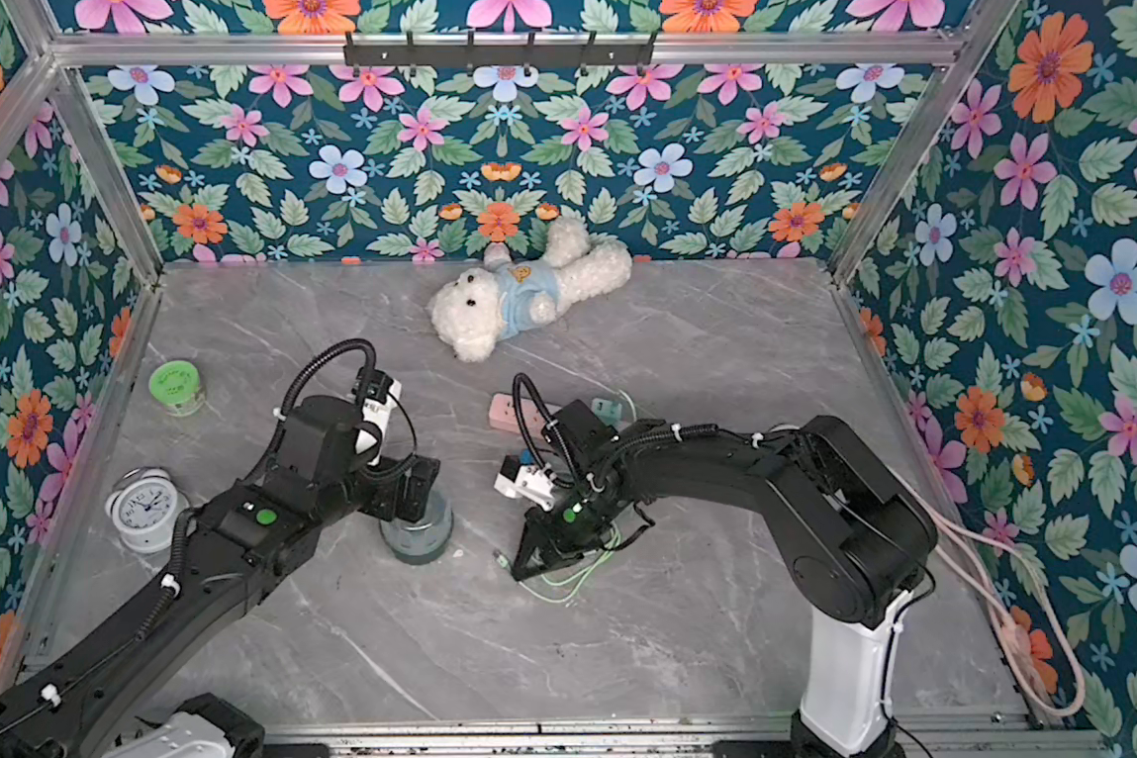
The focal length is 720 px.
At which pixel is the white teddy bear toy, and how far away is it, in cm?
(473, 309), 106.0 cm
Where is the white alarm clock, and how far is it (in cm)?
(144, 504), 92.3 cm
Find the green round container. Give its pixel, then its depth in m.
(174, 387), 1.019 m
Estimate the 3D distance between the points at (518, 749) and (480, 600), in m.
0.163
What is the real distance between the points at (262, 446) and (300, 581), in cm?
20.7
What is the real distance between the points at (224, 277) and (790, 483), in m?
0.981
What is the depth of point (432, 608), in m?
0.875
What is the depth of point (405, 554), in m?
0.864
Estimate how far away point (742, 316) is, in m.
1.166
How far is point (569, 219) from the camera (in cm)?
118.4
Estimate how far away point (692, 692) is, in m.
0.814
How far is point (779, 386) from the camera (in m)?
1.093
